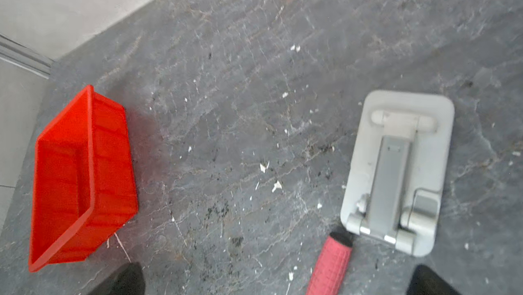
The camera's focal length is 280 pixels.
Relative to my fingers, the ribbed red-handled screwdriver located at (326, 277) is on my right.
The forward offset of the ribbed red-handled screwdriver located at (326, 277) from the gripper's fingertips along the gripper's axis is 0.069 metres.
